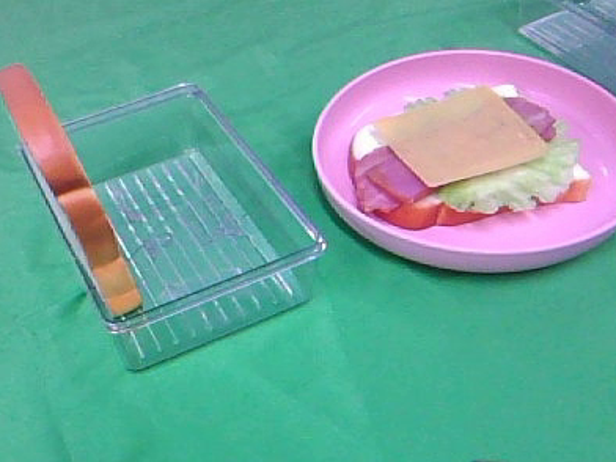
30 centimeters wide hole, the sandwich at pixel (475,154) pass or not Yes.
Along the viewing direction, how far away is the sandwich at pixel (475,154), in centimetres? 49.0 centimeters.
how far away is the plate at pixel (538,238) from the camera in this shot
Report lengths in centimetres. 48.4 centimeters.
